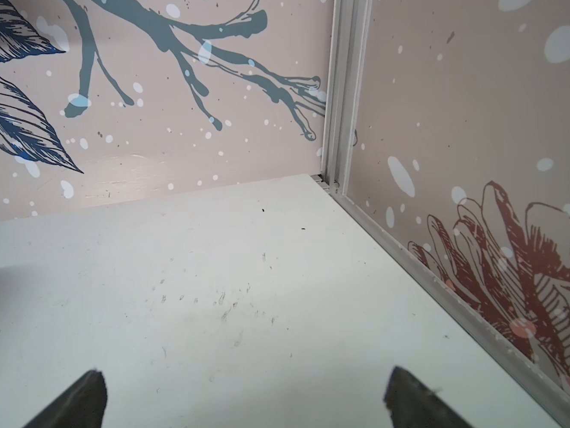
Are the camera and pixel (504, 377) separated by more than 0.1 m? Yes
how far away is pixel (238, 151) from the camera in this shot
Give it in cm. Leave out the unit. 51.5
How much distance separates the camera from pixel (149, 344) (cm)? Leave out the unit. 23.2
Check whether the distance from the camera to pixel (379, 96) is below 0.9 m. Yes
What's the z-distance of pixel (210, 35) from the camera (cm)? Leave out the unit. 43.4
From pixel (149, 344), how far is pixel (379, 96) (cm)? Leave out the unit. 42.0
